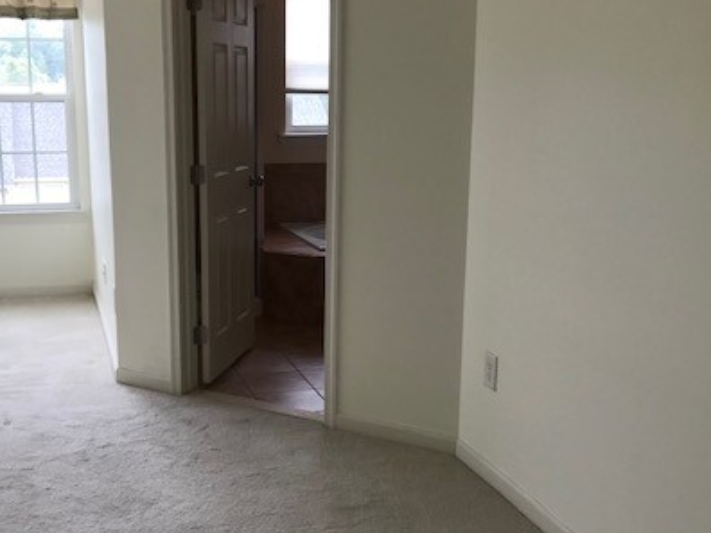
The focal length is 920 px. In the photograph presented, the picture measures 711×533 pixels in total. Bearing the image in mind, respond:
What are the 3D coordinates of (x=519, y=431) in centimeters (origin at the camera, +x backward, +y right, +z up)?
(-323, 57, -57)

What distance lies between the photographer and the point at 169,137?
13.3ft

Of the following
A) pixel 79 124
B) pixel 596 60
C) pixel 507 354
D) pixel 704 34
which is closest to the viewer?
pixel 704 34

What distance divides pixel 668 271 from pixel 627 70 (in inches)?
22.6

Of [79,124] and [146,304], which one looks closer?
[146,304]

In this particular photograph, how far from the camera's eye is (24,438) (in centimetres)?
371

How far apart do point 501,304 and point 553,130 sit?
67 cm

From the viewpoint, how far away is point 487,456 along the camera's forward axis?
3.45 meters

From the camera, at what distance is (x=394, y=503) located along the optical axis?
323 cm

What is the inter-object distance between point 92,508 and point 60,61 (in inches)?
153

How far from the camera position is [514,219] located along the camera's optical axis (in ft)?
10.5

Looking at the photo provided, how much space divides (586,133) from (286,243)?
340 centimetres

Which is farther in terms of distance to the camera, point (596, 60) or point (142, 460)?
point (142, 460)

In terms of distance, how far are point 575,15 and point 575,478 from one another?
1410 mm

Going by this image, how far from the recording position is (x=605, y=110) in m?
2.71

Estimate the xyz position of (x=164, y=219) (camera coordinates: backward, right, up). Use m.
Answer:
(-4.16, -0.88, 0.21)

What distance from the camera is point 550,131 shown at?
298cm

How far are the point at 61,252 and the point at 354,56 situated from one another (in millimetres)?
3468

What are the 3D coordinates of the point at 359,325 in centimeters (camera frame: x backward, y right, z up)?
(-378, 2, -24)

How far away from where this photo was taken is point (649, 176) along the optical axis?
2.54 meters

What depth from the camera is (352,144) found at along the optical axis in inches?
143

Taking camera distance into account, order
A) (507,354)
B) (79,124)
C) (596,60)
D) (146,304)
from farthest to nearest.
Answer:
(79,124), (146,304), (507,354), (596,60)

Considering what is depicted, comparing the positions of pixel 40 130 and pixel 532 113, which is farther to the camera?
pixel 40 130
